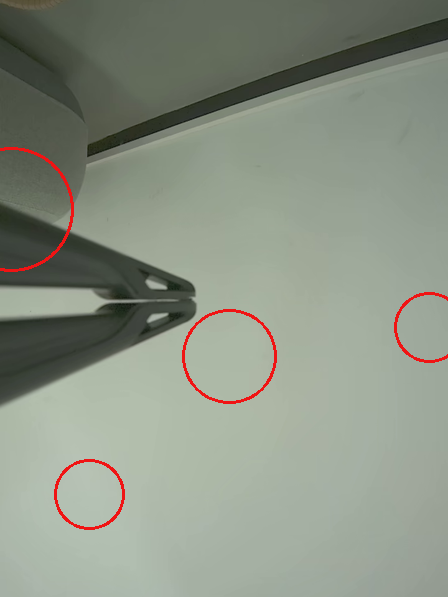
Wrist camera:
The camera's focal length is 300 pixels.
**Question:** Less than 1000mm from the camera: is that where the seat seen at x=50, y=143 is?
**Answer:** yes

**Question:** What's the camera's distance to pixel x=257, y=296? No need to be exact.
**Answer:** Approximately 670mm.

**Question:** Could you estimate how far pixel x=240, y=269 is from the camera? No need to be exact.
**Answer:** Pixel x=240, y=269 sits about 689mm away.

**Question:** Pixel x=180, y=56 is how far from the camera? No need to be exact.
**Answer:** Roughly 605mm.

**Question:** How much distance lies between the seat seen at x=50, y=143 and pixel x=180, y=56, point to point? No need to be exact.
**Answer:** Roughly 324mm.

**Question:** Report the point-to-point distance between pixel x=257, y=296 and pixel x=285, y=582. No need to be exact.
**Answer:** Somewhere around 597mm.

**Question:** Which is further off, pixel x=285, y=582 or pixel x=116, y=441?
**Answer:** Pixel x=116, y=441 is farther.

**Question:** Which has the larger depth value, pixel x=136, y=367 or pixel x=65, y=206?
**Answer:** Pixel x=136, y=367, by depth.

